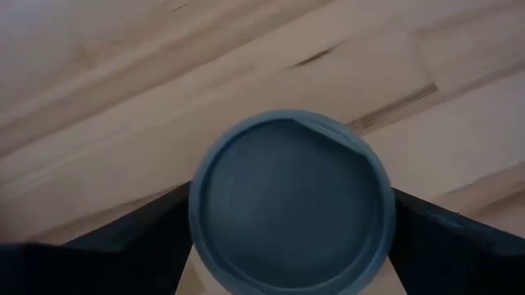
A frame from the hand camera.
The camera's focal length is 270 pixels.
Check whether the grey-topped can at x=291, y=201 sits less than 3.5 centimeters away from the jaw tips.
Yes

